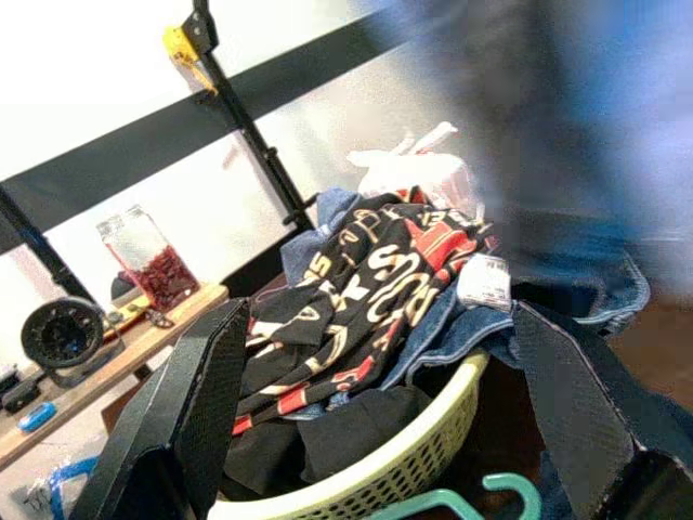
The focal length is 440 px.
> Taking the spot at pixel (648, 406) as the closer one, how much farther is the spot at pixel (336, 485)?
0.162 m
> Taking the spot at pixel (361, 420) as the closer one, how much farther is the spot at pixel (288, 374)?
0.071 m
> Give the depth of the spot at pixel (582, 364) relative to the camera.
0.080 m
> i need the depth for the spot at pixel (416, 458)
0.253 m
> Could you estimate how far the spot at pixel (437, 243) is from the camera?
0.339 m
